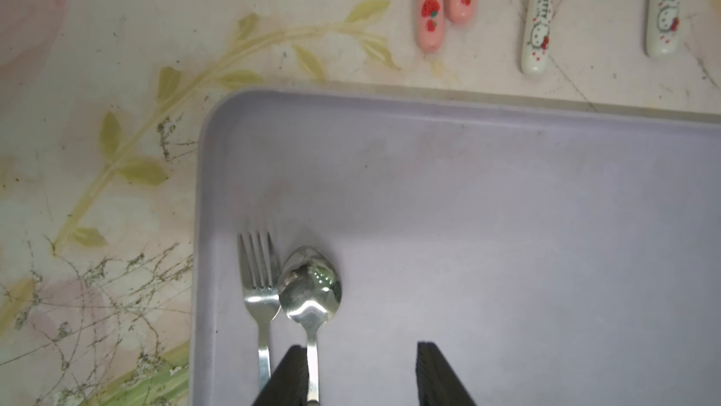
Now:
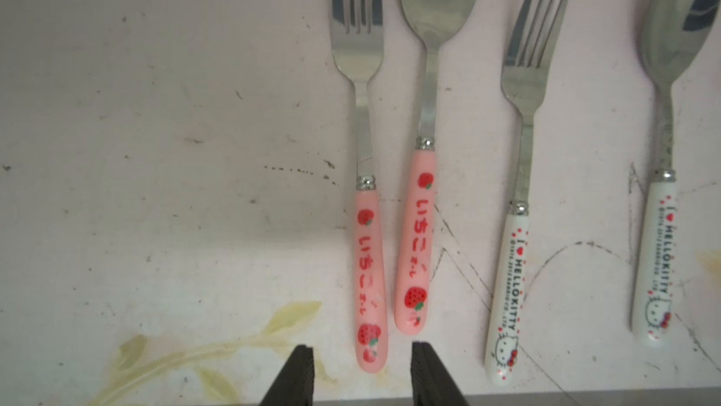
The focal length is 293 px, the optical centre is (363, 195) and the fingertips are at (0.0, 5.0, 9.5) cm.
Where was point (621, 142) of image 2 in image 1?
out of view
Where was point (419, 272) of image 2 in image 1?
out of view
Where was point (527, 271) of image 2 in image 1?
out of view
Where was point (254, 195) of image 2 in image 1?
out of view
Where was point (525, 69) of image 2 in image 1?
out of view
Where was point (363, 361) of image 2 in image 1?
[424, 35]
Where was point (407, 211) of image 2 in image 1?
out of view
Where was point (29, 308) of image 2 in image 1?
out of view
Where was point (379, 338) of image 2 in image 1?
[438, 12]
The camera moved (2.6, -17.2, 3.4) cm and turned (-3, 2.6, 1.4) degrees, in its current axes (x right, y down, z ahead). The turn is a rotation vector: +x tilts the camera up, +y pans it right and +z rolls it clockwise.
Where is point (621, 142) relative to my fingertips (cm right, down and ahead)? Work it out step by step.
In image 1: out of view, so can't triangulate
Depth by eye: about 15.1 cm
Right of the camera = (x - centre x) * depth / focal length = (621 - 363) * 15.1 / 293 = 13.3 cm
Down from the camera = (y - centre y) * depth / focal length = (142 - 195) * 15.1 / 293 = -2.7 cm
From the fingertips = (right, down, depth) - fingertips = (13.3, -2.7, 15.1) - (0.0, 5.0, 9.5) = (13.3, -7.7, 5.6) cm
Between the fingers? no
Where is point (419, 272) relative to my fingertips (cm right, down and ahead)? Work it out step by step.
In image 1: out of view, so can't triangulate
Depth by eye: about 13.5 cm
Right of the camera: about 2.6 cm
Down from the camera: about 3.3 cm
From the fingertips = (right, down, depth) - fingertips = (2.6, 3.3, 13.5) - (0.0, 5.0, 9.5) = (2.6, -1.7, 4.0) cm
Between the fingers? no
